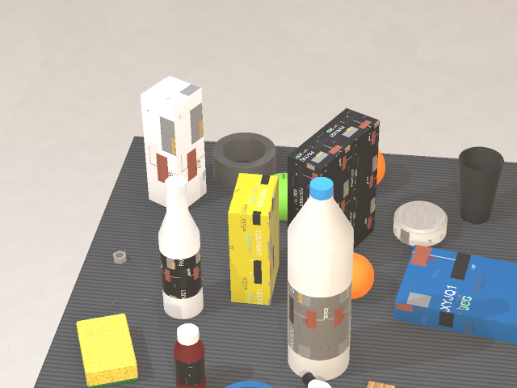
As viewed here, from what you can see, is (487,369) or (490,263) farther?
(490,263)

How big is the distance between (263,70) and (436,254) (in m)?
2.33

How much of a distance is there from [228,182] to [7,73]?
2247 mm

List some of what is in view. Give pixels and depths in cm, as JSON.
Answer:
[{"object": "box", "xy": [254, 238], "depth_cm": 184.2}]

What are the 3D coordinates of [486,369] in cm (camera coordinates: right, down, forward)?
(32.4, 24.8, 179.9)

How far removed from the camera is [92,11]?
4559mm

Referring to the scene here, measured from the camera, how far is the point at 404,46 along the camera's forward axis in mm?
4326

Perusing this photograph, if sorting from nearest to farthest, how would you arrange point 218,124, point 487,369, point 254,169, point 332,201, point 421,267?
point 332,201 < point 487,369 < point 421,267 < point 254,169 < point 218,124

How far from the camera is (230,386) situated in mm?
1711

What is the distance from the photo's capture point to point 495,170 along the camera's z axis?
6.552ft

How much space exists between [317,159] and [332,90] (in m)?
2.28

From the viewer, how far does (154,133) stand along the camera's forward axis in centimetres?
203.8

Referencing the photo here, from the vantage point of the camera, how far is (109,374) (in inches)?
69.57

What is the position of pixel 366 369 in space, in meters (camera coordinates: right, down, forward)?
(0.153, 0.249, 1.801)

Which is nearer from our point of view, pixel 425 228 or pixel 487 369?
pixel 487 369

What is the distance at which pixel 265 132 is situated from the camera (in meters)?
3.91

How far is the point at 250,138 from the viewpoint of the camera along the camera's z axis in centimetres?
219.4

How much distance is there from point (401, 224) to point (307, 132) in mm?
1914
